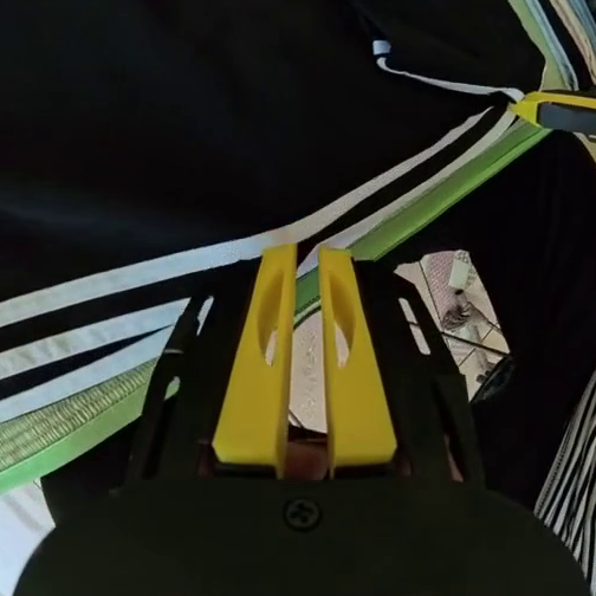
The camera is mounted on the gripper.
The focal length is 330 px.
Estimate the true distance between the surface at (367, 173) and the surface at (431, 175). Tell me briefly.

About 2.8 in apart.

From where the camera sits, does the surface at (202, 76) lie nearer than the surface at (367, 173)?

yep

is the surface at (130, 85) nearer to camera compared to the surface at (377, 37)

yep

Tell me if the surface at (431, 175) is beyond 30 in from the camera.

nope

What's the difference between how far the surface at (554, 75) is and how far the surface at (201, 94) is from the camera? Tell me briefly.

8.7 in farther.

